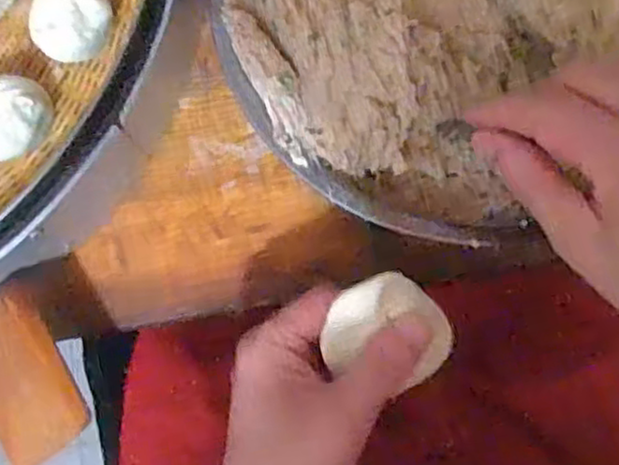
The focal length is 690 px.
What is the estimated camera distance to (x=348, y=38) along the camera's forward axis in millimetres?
315

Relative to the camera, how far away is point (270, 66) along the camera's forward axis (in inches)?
12.56

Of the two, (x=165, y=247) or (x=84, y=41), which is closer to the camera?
(x=84, y=41)

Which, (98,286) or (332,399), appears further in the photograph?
(98,286)

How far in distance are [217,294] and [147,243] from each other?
52mm

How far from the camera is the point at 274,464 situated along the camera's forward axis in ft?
1.06

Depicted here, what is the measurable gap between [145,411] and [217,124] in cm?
24.1

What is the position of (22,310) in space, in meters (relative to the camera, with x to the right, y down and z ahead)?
(-0.147, 0.040, 0.349)

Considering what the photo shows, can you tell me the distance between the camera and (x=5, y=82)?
31.8 cm

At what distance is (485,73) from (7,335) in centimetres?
27.5

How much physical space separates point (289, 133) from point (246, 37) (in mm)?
51

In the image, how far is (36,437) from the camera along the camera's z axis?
34.3 cm

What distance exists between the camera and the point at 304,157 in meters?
0.33

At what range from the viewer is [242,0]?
337mm

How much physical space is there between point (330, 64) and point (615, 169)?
128 mm

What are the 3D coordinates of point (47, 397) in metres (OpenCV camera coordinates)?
(-0.132, 0.082, 0.348)

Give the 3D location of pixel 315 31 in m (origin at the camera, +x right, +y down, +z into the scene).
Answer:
(0.003, -0.093, 0.316)

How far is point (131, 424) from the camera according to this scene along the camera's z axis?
530 mm

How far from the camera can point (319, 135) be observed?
1.118 ft

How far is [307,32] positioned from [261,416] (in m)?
0.18
